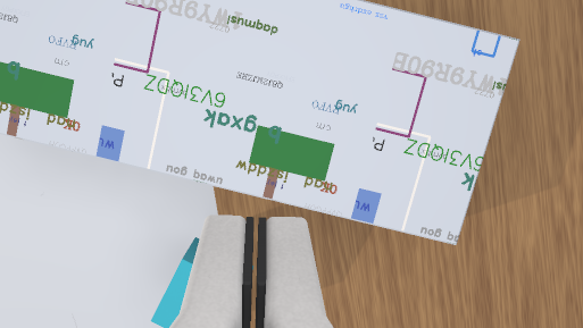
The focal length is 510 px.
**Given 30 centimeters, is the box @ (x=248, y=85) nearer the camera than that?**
yes

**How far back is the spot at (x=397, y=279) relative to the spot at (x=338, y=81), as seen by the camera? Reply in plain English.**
The distance from the camera to the spot at (x=397, y=279) minus the distance to the spot at (x=338, y=81) comes out to 4.5 centimeters.

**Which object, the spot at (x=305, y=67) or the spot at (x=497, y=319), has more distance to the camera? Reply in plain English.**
In this photo, of the spot at (x=305, y=67) and the spot at (x=497, y=319), the more distant one is the spot at (x=497, y=319).

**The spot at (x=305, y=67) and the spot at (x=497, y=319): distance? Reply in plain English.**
The real-world distance between the spot at (x=305, y=67) and the spot at (x=497, y=319) is approximately 16.2 centimeters.

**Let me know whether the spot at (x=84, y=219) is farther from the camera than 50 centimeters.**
no

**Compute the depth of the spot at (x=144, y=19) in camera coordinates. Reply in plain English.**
From where the picture was taken, the spot at (x=144, y=19) is about 20.7 centimeters away.

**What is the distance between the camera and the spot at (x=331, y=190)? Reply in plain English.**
The camera is separated from the spot at (x=331, y=190) by 21.9 centimeters.

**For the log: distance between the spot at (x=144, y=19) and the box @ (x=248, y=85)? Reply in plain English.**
The real-world distance between the spot at (x=144, y=19) and the box @ (x=248, y=85) is approximately 5.0 centimeters.

